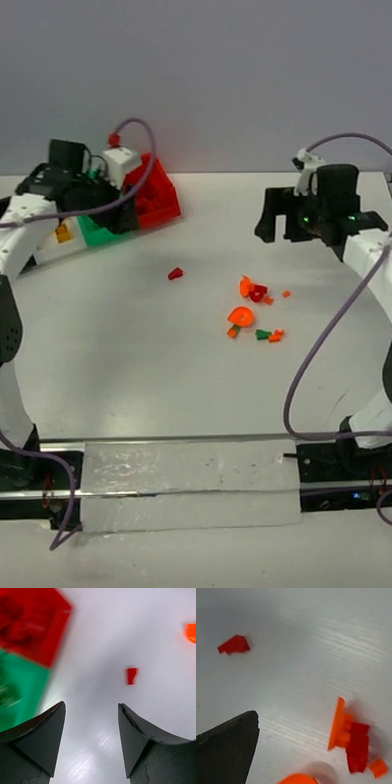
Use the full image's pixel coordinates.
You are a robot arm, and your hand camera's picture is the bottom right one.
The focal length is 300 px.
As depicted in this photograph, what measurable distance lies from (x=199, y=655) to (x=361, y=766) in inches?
10.13

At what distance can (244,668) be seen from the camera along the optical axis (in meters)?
0.380

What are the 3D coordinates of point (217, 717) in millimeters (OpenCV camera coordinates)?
(-95, 40, 399)

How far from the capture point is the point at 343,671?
32.2 cm

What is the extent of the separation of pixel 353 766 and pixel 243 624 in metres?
0.217

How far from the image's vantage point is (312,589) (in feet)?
1.113

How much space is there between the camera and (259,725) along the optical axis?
37.1 cm

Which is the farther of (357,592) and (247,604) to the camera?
(247,604)

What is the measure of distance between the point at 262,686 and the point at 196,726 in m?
0.112

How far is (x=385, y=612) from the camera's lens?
0.985ft

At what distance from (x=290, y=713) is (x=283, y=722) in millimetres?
13

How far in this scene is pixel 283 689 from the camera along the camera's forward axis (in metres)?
0.356

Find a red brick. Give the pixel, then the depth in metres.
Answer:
(357,745), 0.283 metres

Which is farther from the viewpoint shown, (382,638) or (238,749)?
(382,638)

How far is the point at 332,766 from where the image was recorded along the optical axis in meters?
0.327

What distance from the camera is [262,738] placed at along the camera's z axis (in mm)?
369

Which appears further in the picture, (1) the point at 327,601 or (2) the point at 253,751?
(1) the point at 327,601

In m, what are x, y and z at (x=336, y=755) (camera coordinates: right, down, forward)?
(0.048, 0.076, 0.325)
